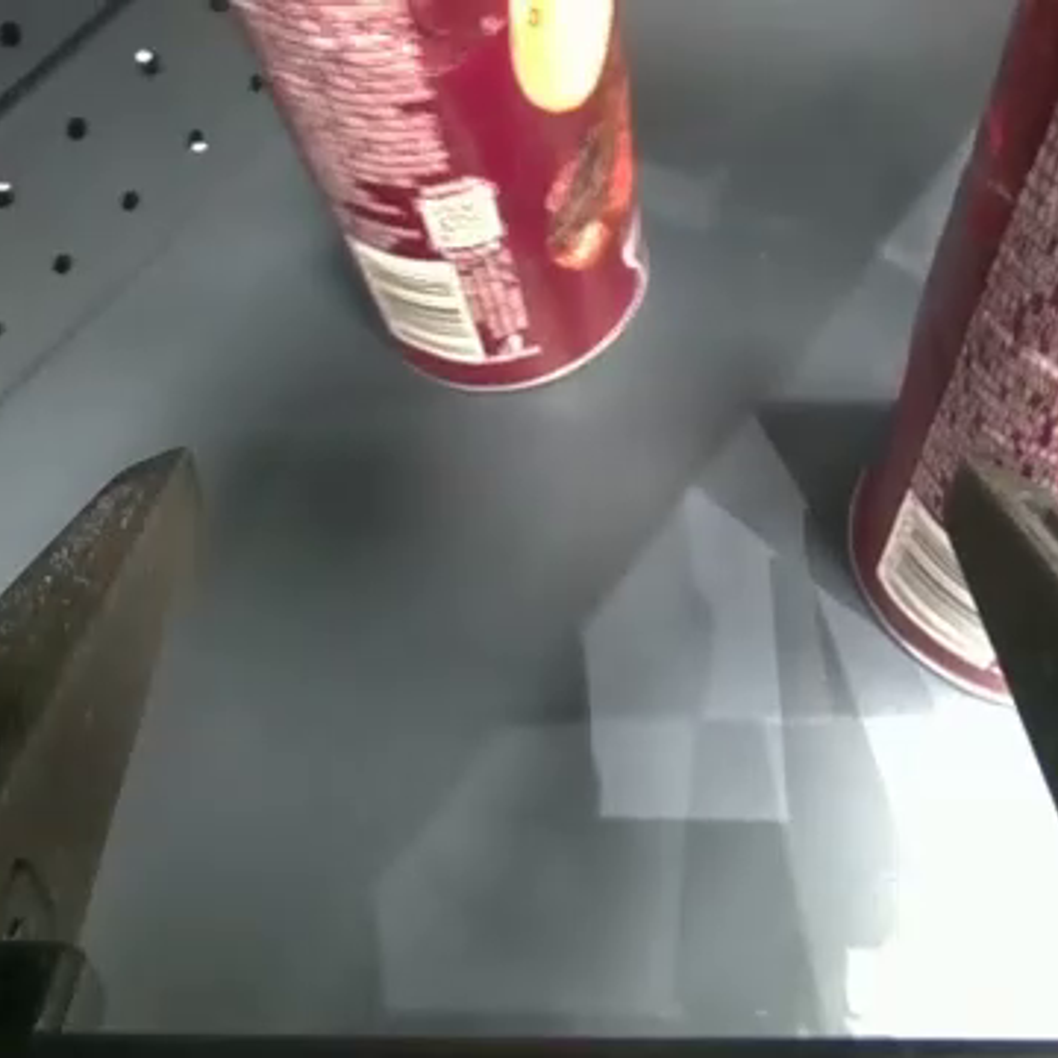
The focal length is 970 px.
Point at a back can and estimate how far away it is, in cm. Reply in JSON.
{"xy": [471, 177], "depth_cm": 16.6}
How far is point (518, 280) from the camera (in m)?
0.192
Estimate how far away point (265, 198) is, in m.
0.267
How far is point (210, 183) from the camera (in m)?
0.268
